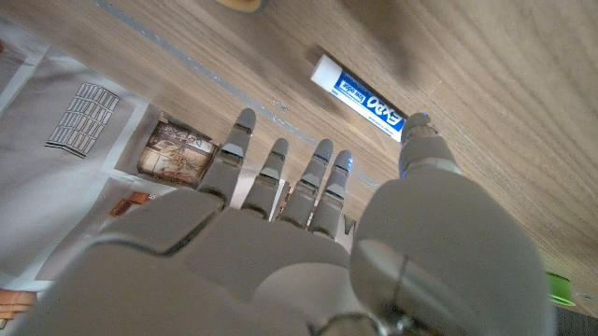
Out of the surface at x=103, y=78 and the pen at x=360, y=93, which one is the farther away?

the surface at x=103, y=78

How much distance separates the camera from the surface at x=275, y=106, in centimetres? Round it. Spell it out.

twenty-four centimetres

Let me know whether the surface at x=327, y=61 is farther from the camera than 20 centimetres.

no

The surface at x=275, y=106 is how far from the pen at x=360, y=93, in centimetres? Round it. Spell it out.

twelve centimetres

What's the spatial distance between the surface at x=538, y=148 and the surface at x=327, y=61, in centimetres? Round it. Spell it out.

sixteen centimetres

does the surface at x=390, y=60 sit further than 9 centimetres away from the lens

yes

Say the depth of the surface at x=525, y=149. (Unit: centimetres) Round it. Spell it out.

fifteen centimetres

